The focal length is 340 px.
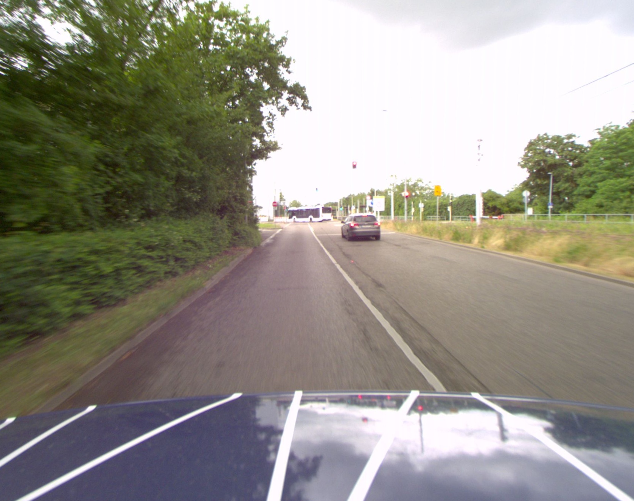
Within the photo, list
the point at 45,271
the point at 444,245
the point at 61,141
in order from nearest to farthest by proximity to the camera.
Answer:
1. the point at 45,271
2. the point at 61,141
3. the point at 444,245

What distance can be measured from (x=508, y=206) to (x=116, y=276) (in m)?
69.5

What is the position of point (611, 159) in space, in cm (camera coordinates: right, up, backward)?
(3040, 958, -3668)

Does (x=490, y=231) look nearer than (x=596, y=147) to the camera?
Yes

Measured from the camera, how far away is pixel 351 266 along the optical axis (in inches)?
424

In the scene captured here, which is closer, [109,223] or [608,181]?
[109,223]

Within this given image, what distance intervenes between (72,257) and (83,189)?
4.43 feet

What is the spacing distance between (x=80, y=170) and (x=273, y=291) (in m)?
4.33

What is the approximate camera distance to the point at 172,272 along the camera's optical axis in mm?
7658

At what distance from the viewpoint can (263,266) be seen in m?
11.4

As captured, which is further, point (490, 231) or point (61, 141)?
point (490, 231)

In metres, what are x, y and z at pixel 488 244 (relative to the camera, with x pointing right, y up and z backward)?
(6.56, 0.29, -13.73)

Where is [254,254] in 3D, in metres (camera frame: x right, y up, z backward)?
(-2.73, -0.14, -14.78)

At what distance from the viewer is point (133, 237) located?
6.60 m

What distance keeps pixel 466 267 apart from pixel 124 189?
879cm

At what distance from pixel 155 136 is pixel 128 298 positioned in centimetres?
347

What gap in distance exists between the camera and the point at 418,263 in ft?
36.5

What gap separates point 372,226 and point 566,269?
9.85 m

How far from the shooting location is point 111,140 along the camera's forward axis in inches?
304

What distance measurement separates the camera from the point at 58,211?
14.9ft

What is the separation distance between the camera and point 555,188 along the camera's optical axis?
42325 mm

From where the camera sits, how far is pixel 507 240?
13395 mm

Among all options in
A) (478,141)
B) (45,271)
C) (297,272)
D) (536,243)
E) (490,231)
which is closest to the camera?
(45,271)
